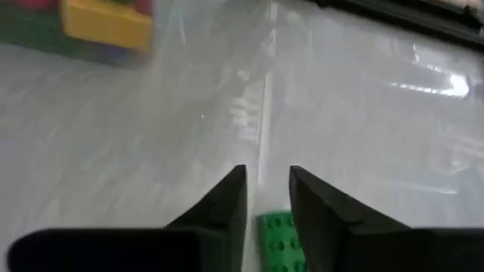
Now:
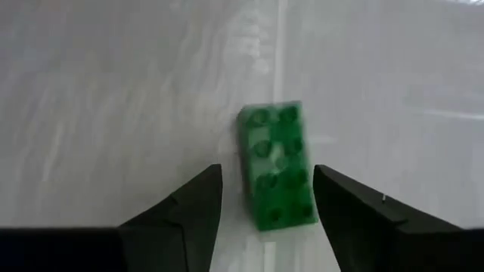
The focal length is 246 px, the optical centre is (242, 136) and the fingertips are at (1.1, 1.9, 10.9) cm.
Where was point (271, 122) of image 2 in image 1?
[282, 226]
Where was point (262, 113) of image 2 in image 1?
[275, 220]
